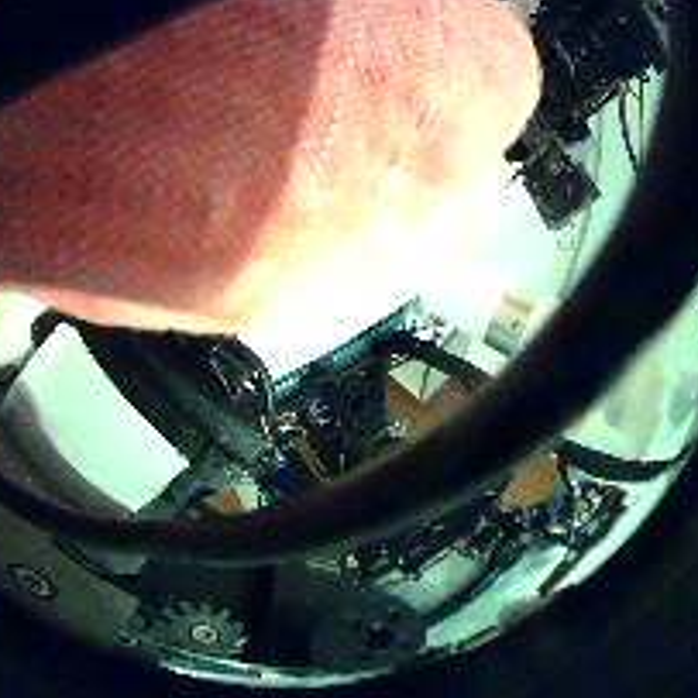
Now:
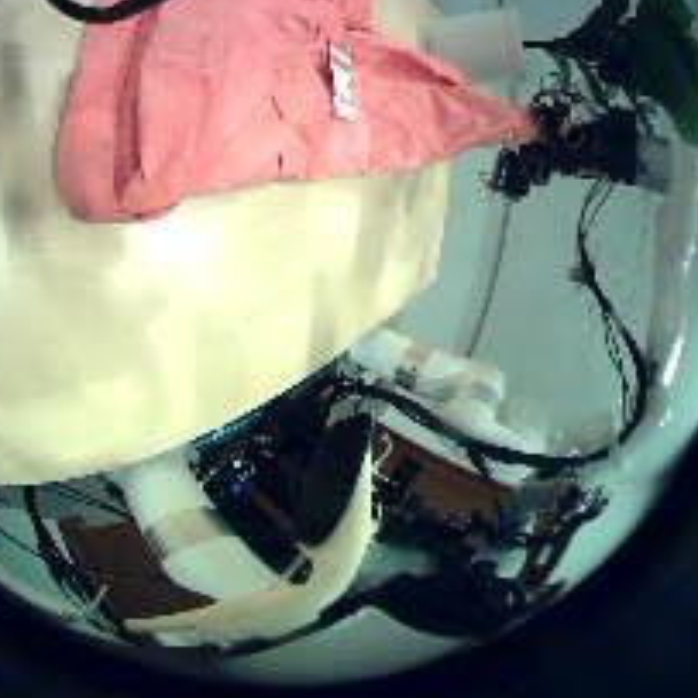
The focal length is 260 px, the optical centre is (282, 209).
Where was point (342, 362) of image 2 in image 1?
[413, 310]
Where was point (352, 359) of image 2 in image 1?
[425, 307]
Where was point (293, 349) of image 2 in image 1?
[330, 289]
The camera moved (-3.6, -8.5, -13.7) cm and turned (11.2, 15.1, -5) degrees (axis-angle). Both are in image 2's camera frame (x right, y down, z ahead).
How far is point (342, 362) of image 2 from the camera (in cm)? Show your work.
Match in image 1: (413, 310)
Lens distortion: too large to triangulate
Depth ~ 49.5 cm
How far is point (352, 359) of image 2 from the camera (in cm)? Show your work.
Match in image 1: (425, 307)
Lens distortion: too large to triangulate
Depth ~ 48.7 cm
